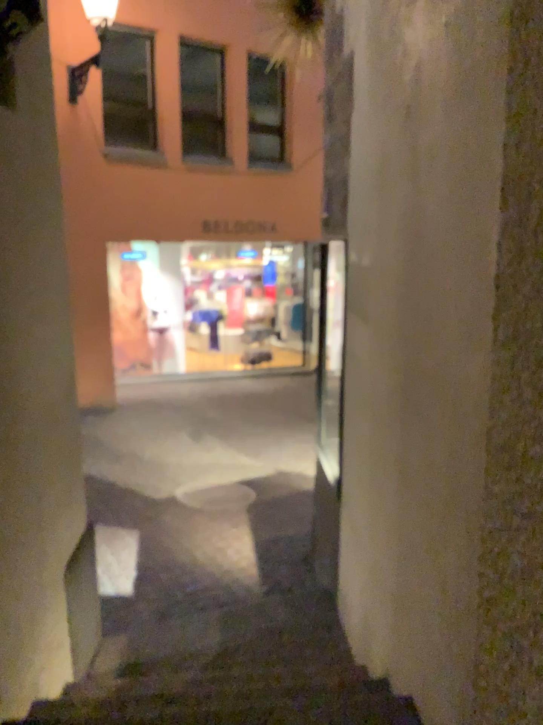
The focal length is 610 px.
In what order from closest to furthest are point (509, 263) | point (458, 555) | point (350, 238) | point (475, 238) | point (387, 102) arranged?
point (509, 263) < point (475, 238) < point (458, 555) < point (387, 102) < point (350, 238)

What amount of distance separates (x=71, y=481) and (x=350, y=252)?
1.60m

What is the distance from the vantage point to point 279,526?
4.85 meters

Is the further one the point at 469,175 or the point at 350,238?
the point at 350,238

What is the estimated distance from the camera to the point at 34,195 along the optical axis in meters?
2.19

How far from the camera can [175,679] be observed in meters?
2.54

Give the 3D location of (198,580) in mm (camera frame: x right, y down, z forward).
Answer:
(-461, 1439, 3877)

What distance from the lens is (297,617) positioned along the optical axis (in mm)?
3352

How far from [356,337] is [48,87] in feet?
5.43

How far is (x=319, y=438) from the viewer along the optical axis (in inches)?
162

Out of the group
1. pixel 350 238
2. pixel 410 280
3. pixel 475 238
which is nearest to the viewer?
pixel 475 238

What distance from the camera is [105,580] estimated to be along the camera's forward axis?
144 inches

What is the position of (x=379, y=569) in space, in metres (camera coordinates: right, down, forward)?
(0.44, 0.87, 2.48)

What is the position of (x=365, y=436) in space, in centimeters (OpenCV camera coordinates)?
(41, 36, 267)

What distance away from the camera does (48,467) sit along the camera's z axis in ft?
7.63

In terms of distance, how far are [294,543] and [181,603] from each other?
119cm

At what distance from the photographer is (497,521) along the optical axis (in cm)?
127

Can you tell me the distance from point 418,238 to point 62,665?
212cm

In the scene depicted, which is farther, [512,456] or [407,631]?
[407,631]

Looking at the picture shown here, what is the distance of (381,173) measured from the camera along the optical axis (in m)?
2.38

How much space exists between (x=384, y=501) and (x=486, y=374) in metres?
1.17

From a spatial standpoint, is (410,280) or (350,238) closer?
(410,280)

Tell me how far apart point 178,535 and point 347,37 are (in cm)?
349
